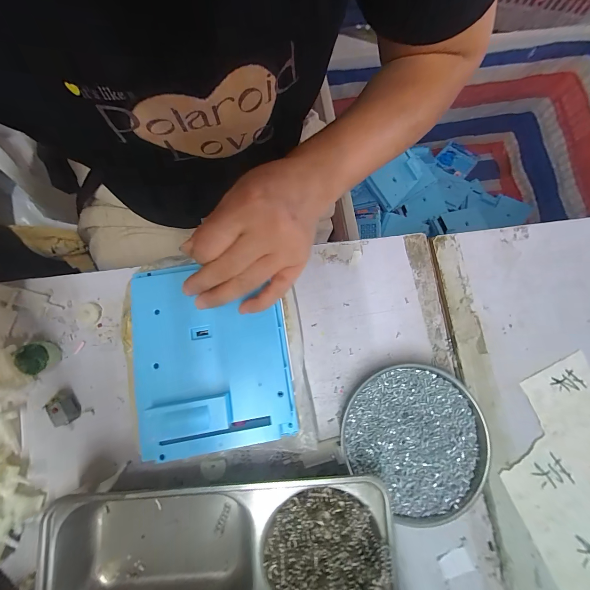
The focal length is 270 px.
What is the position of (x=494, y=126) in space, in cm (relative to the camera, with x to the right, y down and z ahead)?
(77.6, -65.3, 104.5)

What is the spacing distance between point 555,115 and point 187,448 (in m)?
1.339

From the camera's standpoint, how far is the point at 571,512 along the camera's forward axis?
0.841 feet

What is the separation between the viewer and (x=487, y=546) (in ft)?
0.846

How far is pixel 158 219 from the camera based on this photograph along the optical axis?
325 millimetres

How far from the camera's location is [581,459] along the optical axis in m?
0.266

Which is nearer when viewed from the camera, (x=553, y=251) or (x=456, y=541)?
(x=456, y=541)

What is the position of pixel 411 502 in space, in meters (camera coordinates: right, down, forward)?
(0.107, 0.190, 0.247)

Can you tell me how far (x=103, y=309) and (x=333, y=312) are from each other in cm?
24.6

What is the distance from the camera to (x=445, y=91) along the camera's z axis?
0.830 ft

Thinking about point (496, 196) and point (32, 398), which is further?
point (496, 196)

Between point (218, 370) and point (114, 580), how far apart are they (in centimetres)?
21.5

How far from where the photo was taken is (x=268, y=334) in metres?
0.229

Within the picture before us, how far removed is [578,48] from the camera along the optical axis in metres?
0.759

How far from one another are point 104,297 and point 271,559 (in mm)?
291

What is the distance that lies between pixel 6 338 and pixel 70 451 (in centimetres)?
13.3

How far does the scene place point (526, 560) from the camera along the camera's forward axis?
0.823 feet

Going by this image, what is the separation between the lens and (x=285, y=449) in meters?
0.238

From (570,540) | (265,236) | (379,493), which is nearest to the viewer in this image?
(265,236)

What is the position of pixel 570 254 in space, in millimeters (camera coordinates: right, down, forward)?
(314, -46, 307)

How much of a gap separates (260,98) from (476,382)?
32.3 centimetres

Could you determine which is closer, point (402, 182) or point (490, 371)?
point (490, 371)

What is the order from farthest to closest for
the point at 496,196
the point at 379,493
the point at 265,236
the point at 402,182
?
1. the point at 496,196
2. the point at 402,182
3. the point at 379,493
4. the point at 265,236
